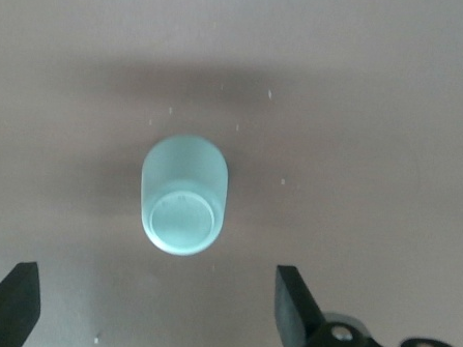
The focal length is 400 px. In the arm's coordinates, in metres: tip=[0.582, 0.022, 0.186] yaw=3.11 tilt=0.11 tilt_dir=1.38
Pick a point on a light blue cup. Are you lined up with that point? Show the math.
Light blue cup: at (183, 169)
Where the gripper would land: (173, 177)
Offset right in the image ≈ 0.007 m
Offset up in the image ≈ 0.001 m
Image right, in the arm's axes = (cos(yaw), sin(yaw)) = (cos(3.11), sin(3.11)) = (-1.000, 0.032)
Image up, in the arm's axes = (-sin(yaw), cos(yaw)) = (-0.032, -1.000)
Move = offset right × image right + offset up × image up = 0.007 × (-1.000, 0.032) + 0.001 × (-0.032, -1.000) = (-0.007, -0.001) m
New position = tip + move = (0.582, 0.022) + (-0.007, -0.001) = (0.575, 0.021) m
Length of the move = √((-0.007)² + (-0.001)²) = 0.007 m
Lined up (within 0.02 m)? 0.007 < 0.02, so yes
